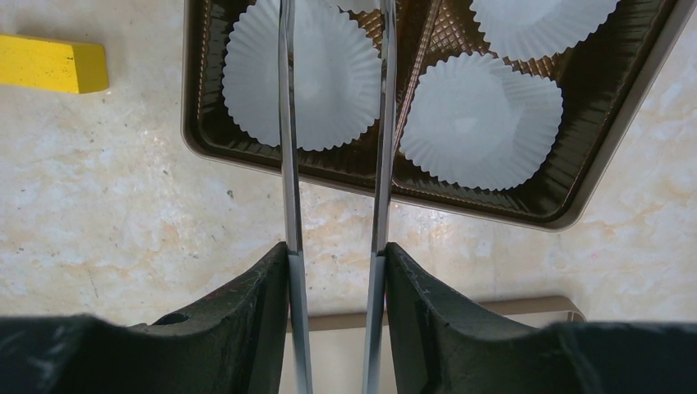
> Is the yellow block at (49, 65) inside the sphere of radius 0.4 m centered on the gripper fingertips? (yes/no)
yes
> Which way, left or right, should the yellow block at (49, 65) be dragged across the image to reach the tray at (603, 71)?
right
